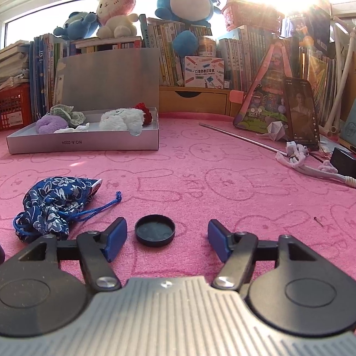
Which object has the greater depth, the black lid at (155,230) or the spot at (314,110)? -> the spot at (314,110)
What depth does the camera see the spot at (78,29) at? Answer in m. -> around 0.459m
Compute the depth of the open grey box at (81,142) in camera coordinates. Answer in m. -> around 0.306m
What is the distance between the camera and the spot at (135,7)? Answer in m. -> around 0.499m
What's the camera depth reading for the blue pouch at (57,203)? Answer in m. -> around 0.148m
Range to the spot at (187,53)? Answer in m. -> around 0.520m
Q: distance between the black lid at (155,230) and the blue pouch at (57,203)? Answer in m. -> around 0.086m
